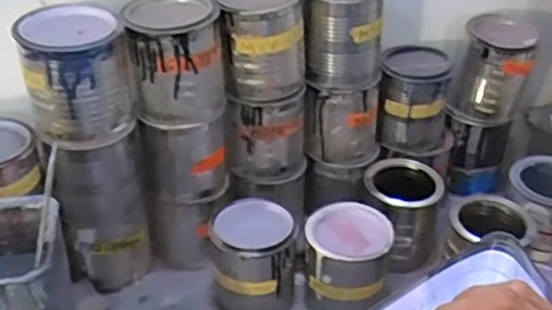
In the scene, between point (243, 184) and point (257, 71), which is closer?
point (257, 71)

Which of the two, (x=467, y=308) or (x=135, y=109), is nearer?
(x=467, y=308)

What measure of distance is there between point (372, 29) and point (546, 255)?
1.171ft

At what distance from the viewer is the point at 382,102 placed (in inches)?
33.24

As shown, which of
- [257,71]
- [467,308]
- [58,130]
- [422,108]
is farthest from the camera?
[422,108]

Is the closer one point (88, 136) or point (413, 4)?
point (88, 136)

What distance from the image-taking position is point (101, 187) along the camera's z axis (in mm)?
739

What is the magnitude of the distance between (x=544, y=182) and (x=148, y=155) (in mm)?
492

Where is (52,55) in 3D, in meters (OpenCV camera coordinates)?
(-0.203, -0.090, 0.625)

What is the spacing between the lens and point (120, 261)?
0.80 m

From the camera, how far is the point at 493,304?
0.27 m

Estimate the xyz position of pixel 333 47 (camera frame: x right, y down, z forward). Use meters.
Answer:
(0.068, -0.126, 0.774)

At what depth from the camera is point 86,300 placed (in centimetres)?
76.2

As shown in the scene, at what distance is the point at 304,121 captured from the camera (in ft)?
2.73

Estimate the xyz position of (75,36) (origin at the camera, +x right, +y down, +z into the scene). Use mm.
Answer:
(-194, -115, 666)

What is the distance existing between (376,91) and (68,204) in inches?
15.20

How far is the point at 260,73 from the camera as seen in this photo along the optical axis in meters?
0.76

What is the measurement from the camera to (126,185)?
74.7 centimetres

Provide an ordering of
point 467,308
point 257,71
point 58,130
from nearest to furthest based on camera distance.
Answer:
point 467,308 → point 58,130 → point 257,71

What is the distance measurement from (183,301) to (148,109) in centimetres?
24.1

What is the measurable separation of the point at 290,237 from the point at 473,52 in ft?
1.15

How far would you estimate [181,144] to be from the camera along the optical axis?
0.74 m

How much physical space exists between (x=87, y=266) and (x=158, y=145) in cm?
17.2
